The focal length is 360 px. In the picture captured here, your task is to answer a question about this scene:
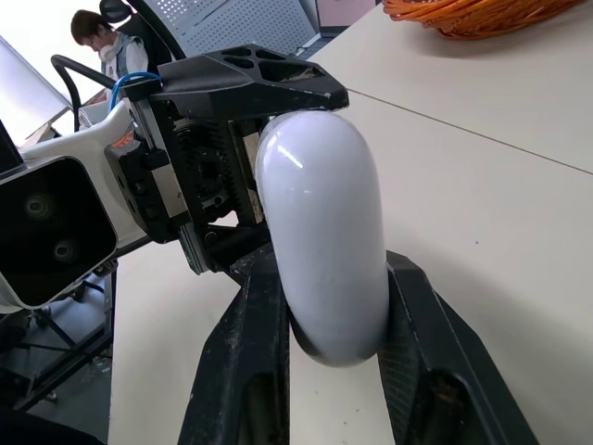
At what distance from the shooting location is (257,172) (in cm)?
7.7

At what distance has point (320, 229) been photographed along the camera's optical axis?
6.3 cm

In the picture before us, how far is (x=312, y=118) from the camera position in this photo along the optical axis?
2.69 inches

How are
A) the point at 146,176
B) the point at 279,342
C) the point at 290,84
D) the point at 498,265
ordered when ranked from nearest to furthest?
the point at 279,342 → the point at 290,84 → the point at 146,176 → the point at 498,265

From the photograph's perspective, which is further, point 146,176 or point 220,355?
point 146,176

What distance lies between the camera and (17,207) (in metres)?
0.127

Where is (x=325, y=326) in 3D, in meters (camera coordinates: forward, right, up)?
(0.067, 0.005, -0.019)

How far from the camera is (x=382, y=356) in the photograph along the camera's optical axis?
0.076m

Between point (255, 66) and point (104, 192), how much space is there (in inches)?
3.52

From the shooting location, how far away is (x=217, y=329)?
0.211 ft

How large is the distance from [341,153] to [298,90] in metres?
0.027

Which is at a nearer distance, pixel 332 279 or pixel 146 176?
pixel 332 279

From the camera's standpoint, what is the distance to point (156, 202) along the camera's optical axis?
14.2 cm

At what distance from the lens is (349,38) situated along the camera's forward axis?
0.585 meters

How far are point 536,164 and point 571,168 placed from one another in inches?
0.78

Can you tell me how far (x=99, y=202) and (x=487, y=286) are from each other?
19.6cm

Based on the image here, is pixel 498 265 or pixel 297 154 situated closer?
pixel 297 154

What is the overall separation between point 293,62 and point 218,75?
2.1cm

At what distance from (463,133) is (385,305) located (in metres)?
0.267

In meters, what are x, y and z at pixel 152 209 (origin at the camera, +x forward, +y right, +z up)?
(0.143, -0.058, 0.005)

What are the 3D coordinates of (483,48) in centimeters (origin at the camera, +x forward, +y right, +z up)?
(35.9, 18.7, 17.5)

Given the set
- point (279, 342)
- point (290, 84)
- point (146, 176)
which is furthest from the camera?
point (146, 176)

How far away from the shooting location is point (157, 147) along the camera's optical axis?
136 mm
